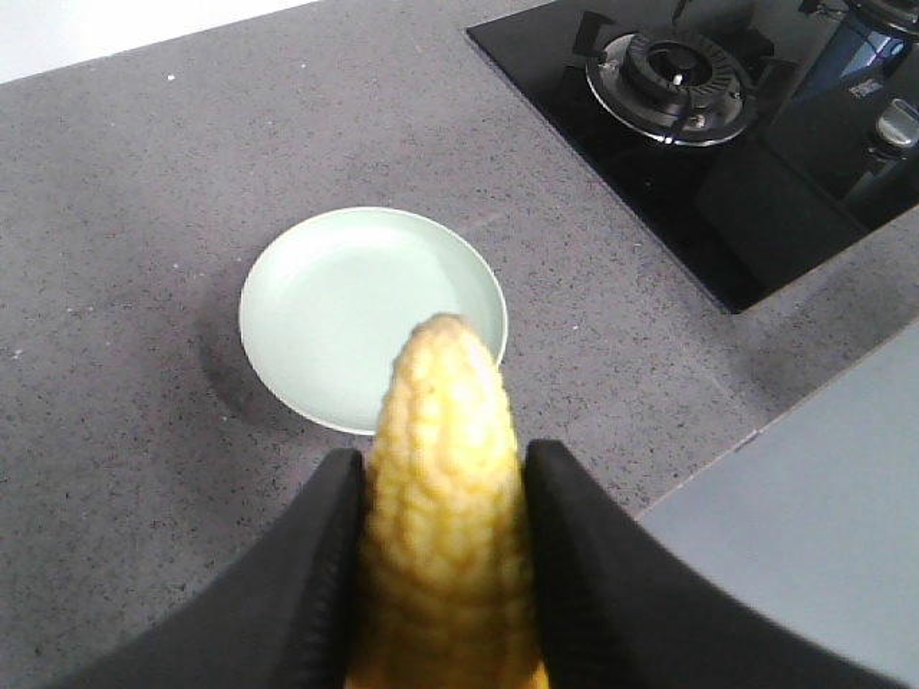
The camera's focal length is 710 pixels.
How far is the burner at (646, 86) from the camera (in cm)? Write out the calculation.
Actual size ≈ 16.8 cm
Edge pixels: (590, 86), (748, 86)
Apparent size = 748 − 590 = 158 px
Distance = focal length × actual size / apparent size = 710 × 16.8 / 158 = 75.5 cm
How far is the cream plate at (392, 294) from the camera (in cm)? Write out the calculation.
Actual size ≈ 19.3 cm
Edge pixels: (257, 373), (473, 248)
Apparent size = √((473 − 257)² + (373 − 248)²) = 250 px
Distance = focal length × actual size / apparent size = 710 × 19.3 / 250 = 54.8 cm
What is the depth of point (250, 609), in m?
0.07
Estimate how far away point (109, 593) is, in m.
0.42
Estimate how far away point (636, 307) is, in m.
0.59
